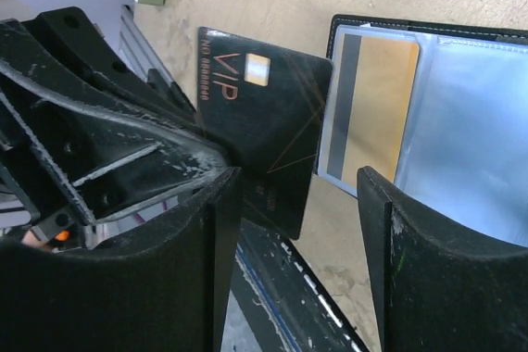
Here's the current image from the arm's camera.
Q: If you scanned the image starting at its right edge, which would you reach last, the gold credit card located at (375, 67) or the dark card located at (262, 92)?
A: the dark card
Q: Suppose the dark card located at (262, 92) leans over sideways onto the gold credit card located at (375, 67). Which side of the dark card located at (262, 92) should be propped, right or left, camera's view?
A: right
